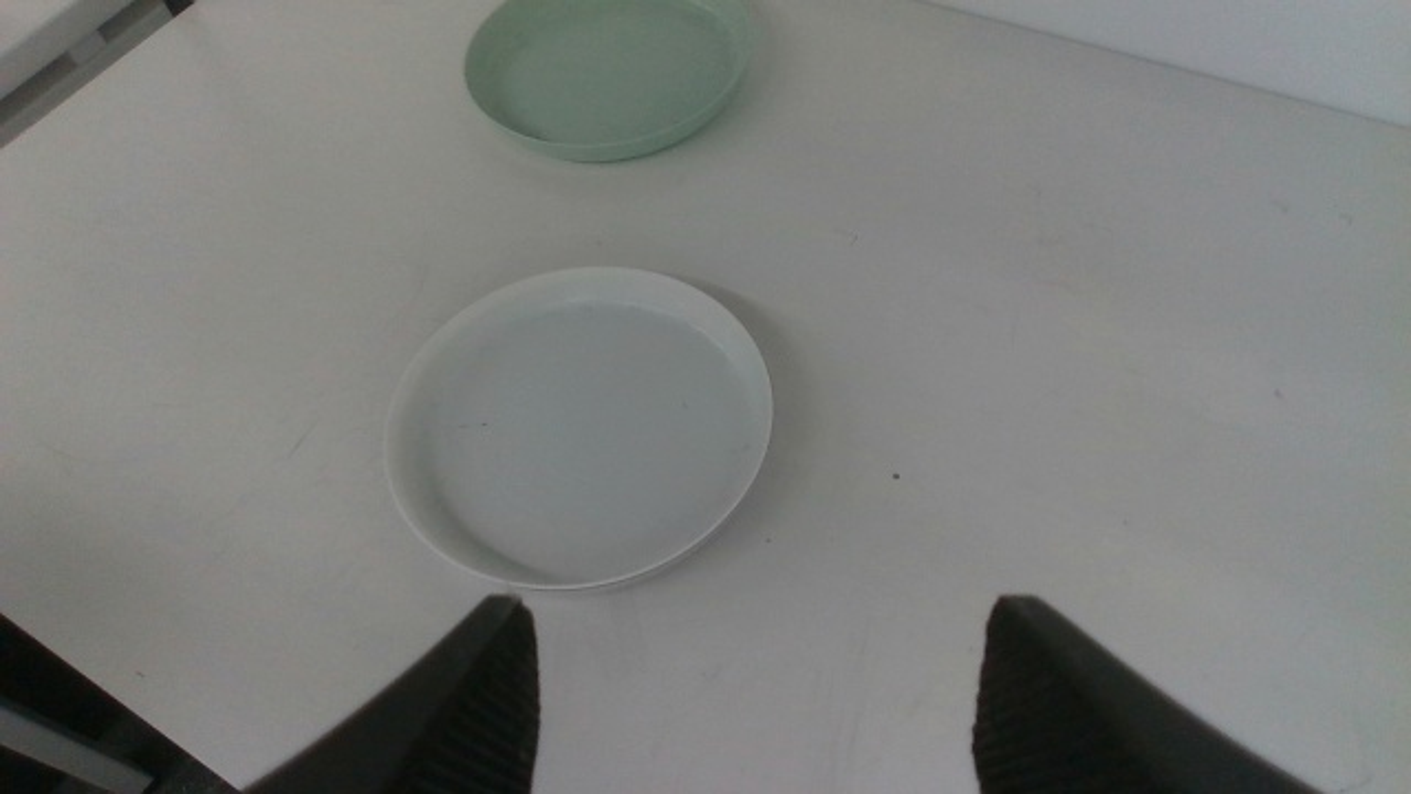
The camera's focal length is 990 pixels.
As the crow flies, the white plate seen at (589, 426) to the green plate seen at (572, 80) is 27.0 cm.
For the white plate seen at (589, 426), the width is 18.5 cm.
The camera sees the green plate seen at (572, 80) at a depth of 64.5 cm.
